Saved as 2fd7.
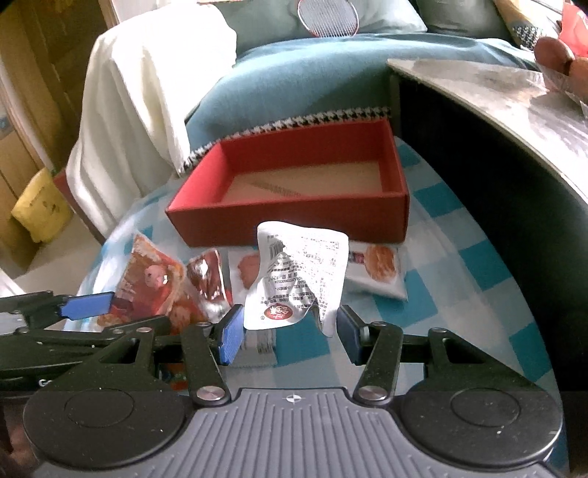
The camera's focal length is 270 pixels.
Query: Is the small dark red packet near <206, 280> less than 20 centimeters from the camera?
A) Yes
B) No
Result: B
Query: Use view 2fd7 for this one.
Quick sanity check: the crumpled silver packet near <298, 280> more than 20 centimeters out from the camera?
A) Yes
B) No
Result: B
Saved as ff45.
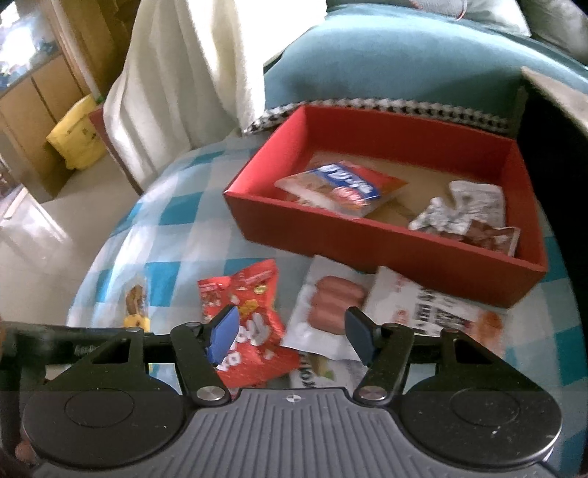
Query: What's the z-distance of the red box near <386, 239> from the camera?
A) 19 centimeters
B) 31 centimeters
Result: A
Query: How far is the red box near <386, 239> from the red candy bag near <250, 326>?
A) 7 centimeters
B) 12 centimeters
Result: B
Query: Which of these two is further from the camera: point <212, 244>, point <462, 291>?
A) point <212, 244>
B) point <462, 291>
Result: A
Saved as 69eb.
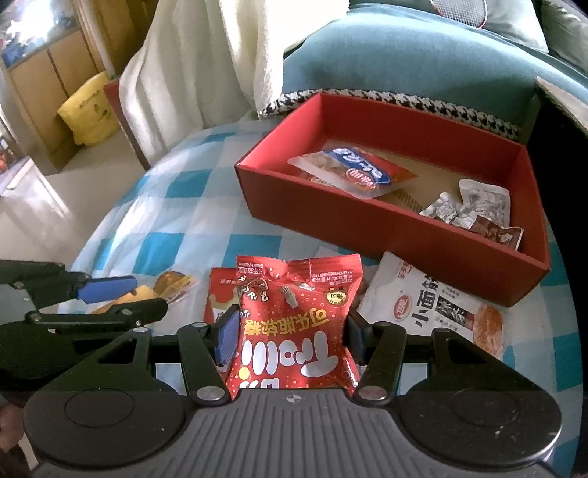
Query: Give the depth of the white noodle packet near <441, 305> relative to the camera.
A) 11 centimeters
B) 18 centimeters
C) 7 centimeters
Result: B
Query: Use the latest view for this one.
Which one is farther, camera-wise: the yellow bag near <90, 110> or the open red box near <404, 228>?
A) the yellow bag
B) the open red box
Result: A
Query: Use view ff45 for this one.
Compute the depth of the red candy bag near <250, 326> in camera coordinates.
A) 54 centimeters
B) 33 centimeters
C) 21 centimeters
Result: C
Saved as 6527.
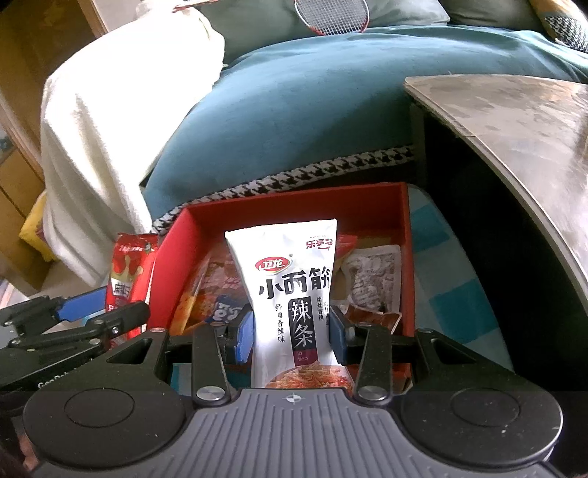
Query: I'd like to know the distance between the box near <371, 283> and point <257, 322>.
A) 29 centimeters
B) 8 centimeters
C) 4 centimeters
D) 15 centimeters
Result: D
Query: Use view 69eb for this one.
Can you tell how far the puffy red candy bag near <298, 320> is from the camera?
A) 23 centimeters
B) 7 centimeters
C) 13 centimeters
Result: C
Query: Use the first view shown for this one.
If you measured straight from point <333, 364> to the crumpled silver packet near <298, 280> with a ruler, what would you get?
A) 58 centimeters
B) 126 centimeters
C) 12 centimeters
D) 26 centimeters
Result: C
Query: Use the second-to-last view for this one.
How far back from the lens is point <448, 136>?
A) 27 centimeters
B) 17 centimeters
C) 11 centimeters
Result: A
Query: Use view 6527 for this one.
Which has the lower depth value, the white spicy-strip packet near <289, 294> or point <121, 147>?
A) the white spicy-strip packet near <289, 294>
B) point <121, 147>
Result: A
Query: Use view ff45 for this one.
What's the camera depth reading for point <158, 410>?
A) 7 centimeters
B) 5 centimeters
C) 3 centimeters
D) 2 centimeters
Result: B
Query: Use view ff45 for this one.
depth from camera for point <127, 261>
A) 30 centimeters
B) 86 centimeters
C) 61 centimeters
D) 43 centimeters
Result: A
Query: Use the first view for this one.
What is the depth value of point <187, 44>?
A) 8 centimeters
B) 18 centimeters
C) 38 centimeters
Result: C
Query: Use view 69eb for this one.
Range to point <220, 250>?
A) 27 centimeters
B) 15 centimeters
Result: A
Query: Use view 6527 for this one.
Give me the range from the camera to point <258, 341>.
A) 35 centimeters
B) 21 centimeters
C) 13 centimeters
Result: C
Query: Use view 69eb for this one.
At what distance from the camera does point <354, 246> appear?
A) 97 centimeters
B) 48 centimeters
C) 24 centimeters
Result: C
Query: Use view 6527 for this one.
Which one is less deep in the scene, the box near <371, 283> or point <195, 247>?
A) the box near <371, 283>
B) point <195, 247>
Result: A
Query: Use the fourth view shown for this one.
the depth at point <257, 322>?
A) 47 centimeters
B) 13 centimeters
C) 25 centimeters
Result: B
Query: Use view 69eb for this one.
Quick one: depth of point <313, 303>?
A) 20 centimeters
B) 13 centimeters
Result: B
